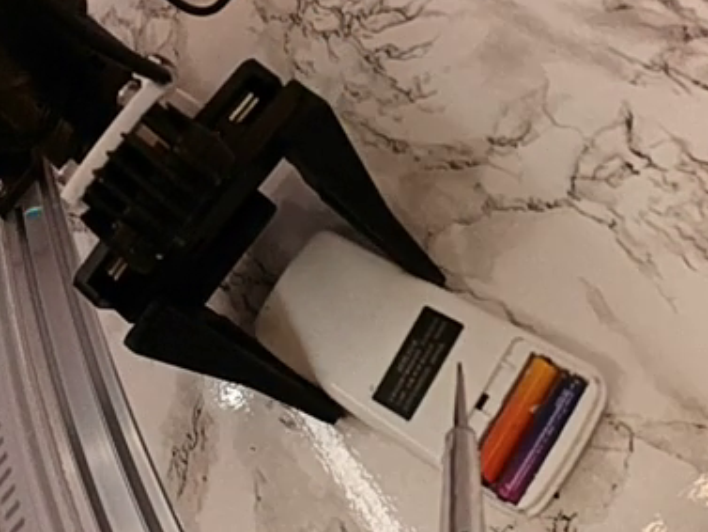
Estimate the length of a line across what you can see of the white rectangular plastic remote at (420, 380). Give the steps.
Real size ≈ 5.2 cm
Opposite edges: (388, 435), (468, 301)
Size in the image = √((468 - 388)² + (435 - 301)²) = 156 px
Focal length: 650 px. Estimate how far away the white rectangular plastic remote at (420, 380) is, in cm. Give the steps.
Distance = focal length · real size / size in the image = 650 · 5.2 / 156 = 21.7 cm
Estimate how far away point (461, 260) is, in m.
0.246
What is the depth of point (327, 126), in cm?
20.5
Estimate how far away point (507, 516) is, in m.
0.200
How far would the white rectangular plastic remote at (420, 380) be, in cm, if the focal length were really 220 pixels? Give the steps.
Distance = focal length · real size / size in the image = 220 · 5.2 / 156 = 7.3 cm
